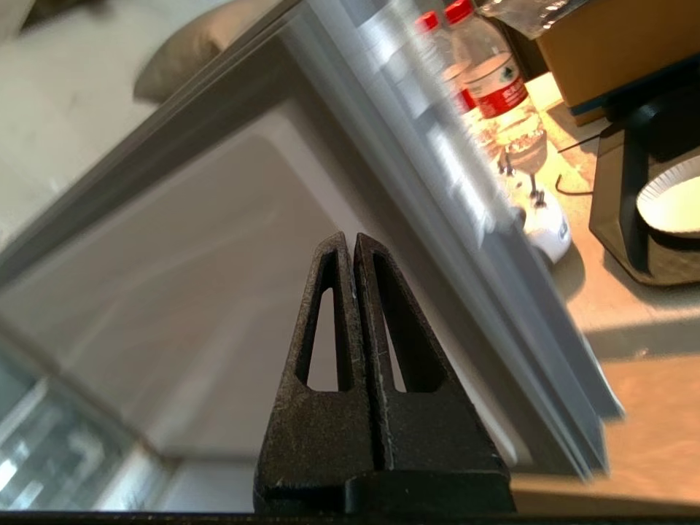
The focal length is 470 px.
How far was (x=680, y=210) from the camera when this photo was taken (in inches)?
17.86

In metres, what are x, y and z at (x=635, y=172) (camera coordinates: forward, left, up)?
(0.519, -0.298, 0.095)

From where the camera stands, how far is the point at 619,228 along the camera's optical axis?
1.448 feet

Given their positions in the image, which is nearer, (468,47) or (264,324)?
(264,324)

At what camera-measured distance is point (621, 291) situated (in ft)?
1.387

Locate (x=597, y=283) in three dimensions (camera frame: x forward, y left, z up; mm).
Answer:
(447, -223, -19)

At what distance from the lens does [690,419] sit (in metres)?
1.134

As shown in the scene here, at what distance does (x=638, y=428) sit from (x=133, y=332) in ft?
3.998

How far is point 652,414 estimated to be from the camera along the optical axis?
1.189m

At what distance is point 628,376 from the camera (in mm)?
1304

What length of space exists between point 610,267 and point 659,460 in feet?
2.962

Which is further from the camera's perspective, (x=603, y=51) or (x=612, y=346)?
(x=603, y=51)

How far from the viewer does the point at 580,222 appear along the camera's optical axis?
52.4 cm

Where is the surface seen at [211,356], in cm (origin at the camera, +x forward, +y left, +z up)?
(38.1, 11.6, -7.7)

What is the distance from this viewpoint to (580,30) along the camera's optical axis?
1.993 feet

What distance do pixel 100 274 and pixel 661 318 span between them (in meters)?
0.446

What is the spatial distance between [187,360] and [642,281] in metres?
0.389

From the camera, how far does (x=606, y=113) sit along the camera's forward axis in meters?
0.659

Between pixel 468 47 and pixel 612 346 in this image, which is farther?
pixel 468 47

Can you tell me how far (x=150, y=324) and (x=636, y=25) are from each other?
638 millimetres

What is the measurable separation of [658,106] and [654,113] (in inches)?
0.46
